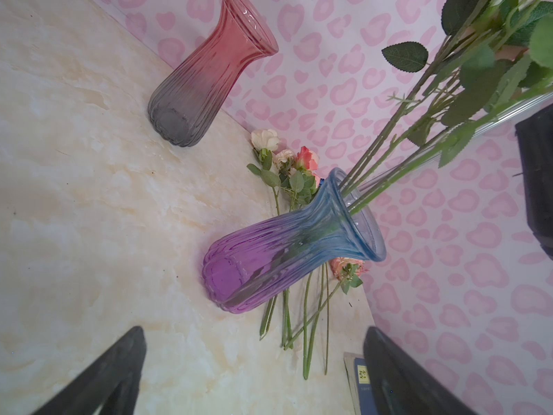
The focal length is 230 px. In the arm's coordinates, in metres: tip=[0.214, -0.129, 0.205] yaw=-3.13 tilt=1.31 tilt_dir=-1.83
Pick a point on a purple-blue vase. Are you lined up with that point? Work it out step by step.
Purple-blue vase: pixel (269, 254)
Spot straight below the gripper: (81, 388)
Offset right in the picture ≈ 0.113 m
Offset up in the picture ≈ 0.120 m
Picture right, in the arm's axes = (cos(yaw), sin(yaw)) = (cos(-3.13), sin(-3.13)) = (-1.000, -0.012)
Picture up, in the arm's axes = (-sin(yaw), cos(yaw)) = (0.012, -1.000)
Move = offset right × picture right + offset up × picture up = 0.113 × (-1.000, -0.012) + 0.120 × (0.012, -1.000) = (-0.112, -0.121) m
Target = tip + move = (0.214, -0.129) + (-0.112, -0.121) = (0.102, -0.250) m
Length of the move = √((-0.112)² + (-0.121)²) = 0.165 m
Lined up (within 0.02 m)? 0.165 ≥ 0.02, so no
